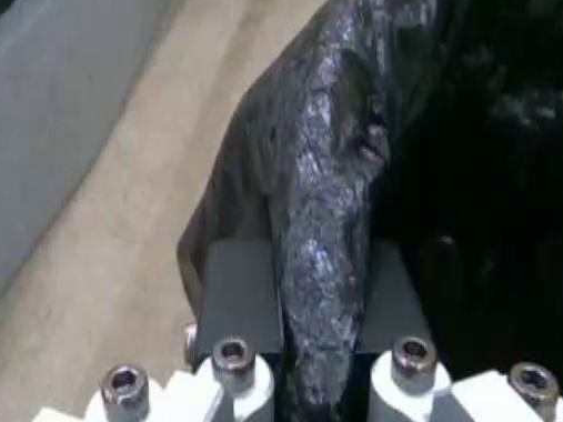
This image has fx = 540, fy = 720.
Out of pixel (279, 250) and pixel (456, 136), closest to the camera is pixel (279, 250).
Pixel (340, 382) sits 4.0 inches from the camera.
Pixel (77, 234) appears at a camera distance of 25.1 inches.
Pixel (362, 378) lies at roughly 4.2 inches from the camera.
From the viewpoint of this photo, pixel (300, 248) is 4.4 inches away.
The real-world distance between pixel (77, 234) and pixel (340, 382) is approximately 23.4 inches.
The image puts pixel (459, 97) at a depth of 6.8 inches.
